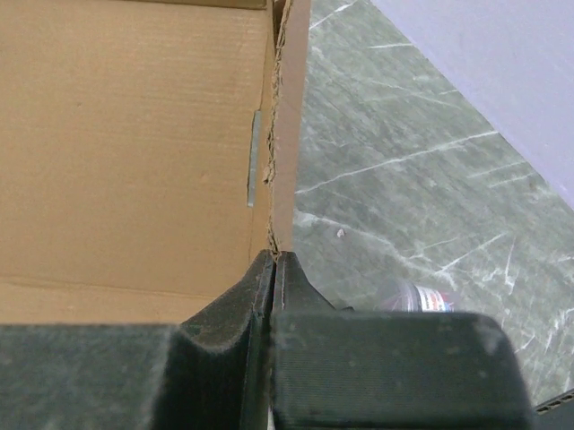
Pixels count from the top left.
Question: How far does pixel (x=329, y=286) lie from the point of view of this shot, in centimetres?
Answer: about 32.6 cm

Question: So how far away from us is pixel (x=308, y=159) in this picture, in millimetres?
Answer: about 373 mm

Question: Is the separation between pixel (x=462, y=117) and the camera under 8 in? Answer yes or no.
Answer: no

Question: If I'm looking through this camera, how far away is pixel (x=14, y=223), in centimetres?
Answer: about 24.9 cm

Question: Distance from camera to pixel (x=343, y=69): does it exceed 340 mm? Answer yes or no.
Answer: yes

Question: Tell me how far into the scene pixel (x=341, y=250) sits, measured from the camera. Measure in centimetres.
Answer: about 34.3 cm

